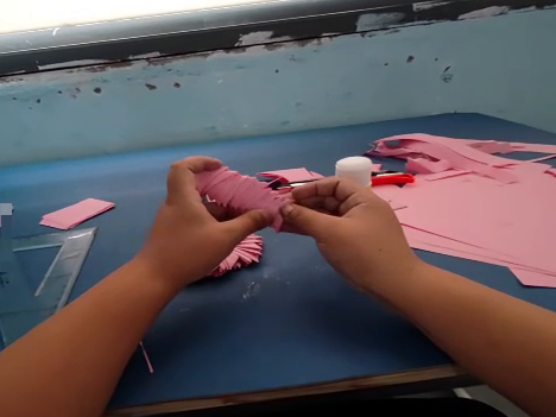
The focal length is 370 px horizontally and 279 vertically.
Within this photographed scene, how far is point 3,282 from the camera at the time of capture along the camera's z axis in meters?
0.330

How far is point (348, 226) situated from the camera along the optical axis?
0.820 feet

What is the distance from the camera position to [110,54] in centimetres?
62.9

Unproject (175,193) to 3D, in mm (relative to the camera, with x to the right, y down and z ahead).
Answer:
(-72, -14, 254)

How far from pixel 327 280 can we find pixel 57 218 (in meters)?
0.353

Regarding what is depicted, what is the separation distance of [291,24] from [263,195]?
55.3 centimetres

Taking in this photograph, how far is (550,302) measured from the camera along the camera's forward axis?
0.961 feet

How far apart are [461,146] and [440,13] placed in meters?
0.373

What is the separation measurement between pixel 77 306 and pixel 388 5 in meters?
0.775

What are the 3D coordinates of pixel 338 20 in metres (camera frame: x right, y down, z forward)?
(0.102, -0.435, 0.668)

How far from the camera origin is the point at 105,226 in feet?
1.382

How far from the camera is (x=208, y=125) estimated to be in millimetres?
745

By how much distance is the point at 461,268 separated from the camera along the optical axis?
0.334 m

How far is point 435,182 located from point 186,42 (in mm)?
521

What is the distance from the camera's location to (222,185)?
0.934 ft

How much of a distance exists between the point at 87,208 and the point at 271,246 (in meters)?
0.269

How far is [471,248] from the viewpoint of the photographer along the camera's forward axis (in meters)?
0.355

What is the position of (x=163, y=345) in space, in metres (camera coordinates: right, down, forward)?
(-0.082, 0.130, 0.257)
